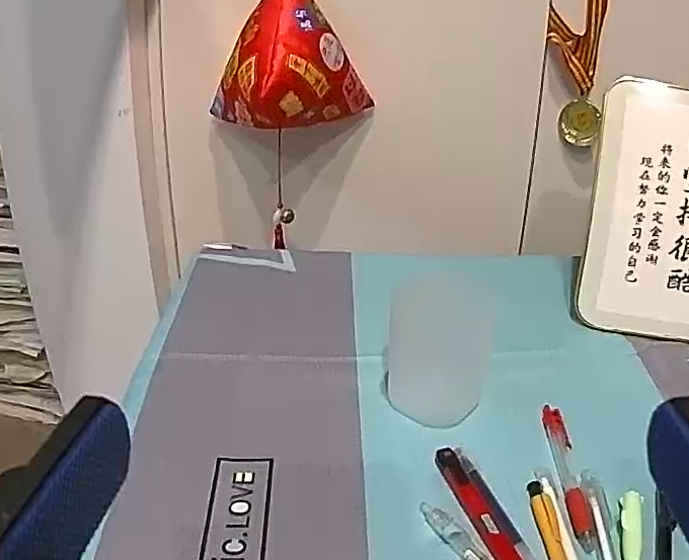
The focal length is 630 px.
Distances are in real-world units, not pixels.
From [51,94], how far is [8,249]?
36.3 cm

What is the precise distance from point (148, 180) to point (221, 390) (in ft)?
1.51

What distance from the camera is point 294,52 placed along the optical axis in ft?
2.18

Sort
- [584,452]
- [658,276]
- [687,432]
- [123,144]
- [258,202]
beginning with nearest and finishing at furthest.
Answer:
[687,432] → [584,452] → [658,276] → [123,144] → [258,202]

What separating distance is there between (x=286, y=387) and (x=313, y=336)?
7.4 centimetres

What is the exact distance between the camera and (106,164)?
804mm

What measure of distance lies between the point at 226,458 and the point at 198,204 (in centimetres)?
54.7

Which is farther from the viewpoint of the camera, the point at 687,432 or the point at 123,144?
the point at 123,144

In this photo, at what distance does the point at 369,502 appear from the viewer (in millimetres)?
389

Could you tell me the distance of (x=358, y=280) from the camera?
2.093 ft

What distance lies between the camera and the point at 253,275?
63.8cm

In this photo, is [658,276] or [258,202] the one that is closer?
[658,276]

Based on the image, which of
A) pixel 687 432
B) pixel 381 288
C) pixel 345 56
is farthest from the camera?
pixel 345 56

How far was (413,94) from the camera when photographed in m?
0.80

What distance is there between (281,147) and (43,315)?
49.1 centimetres

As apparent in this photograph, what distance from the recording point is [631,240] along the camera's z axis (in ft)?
1.76

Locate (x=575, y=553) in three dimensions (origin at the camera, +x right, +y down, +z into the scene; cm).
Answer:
(13.8, 17.2, 33.9)

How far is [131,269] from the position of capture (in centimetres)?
88.8

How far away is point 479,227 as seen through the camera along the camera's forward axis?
89.0 cm

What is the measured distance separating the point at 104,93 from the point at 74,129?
72 millimetres

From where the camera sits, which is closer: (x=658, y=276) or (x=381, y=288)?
(x=658, y=276)

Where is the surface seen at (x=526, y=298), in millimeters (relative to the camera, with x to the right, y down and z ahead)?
(182, 20, 607)

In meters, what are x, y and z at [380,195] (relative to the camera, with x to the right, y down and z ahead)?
(0.051, -0.119, 0.875)
